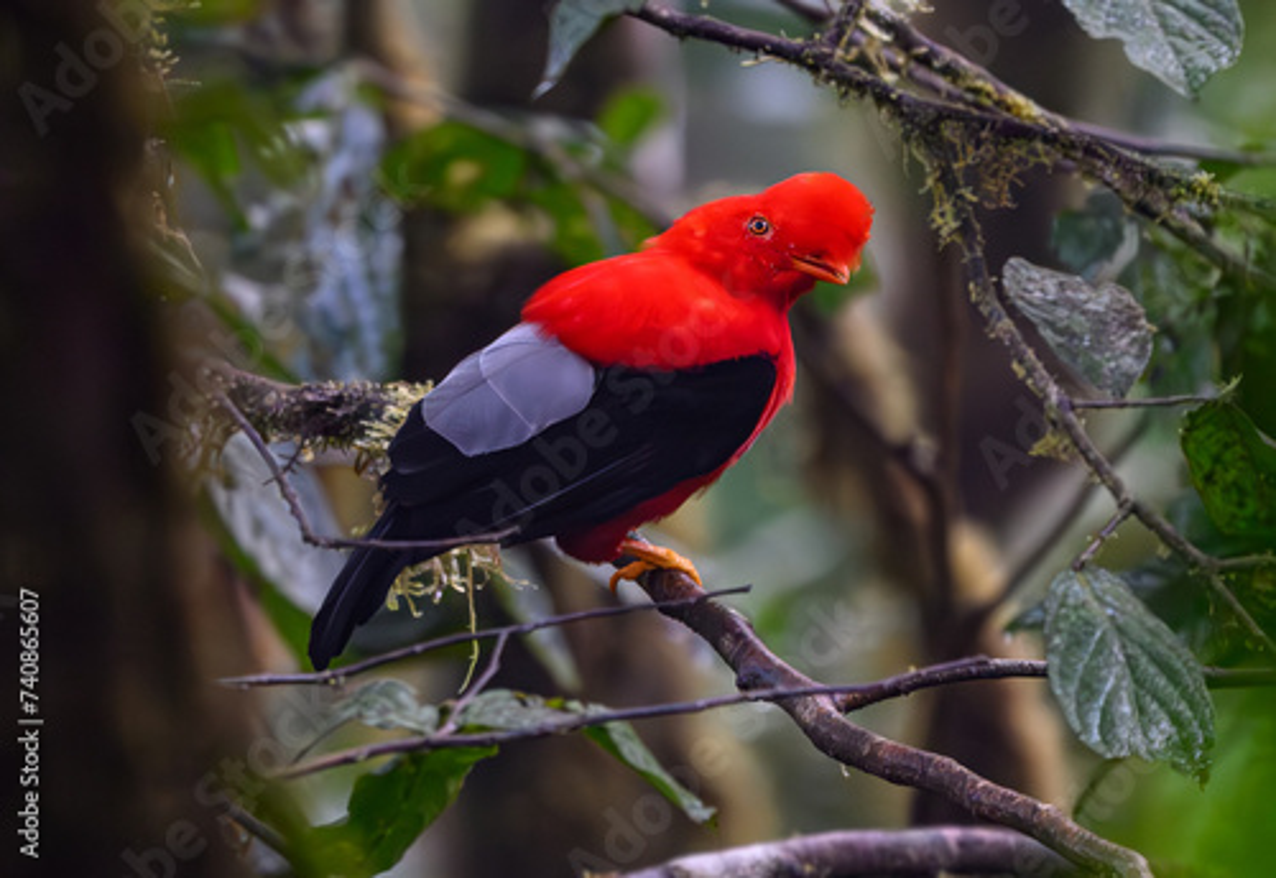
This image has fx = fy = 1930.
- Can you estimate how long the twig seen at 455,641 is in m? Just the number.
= 0.192
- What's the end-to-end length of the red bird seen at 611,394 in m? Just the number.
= 0.362
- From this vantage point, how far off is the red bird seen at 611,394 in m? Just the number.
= 0.961
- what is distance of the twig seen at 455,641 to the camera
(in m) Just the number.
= 0.709
